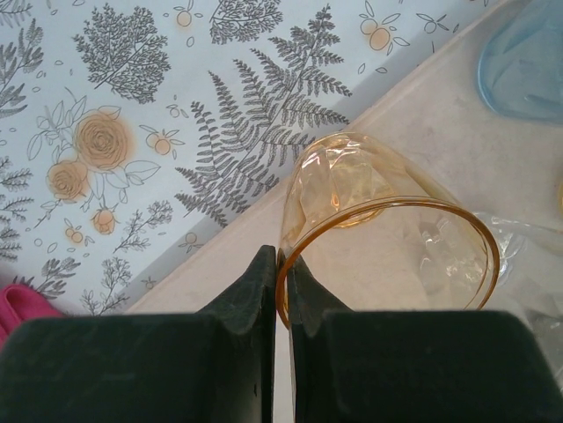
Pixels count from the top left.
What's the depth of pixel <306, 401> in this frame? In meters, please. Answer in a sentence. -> The estimated depth of pixel <306, 401> from the camera is 0.065 meters.
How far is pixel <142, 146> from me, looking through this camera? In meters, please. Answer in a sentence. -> The distance from the camera to pixel <142, 146> is 0.235 meters.
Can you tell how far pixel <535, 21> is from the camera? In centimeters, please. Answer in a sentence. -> The camera sees pixel <535, 21> at a depth of 14.4 centimeters.
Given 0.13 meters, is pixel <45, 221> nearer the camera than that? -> No
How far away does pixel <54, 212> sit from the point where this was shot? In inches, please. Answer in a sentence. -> From where the picture was taken, pixel <54, 212> is about 9.9 inches away.
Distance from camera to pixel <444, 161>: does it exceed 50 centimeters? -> No
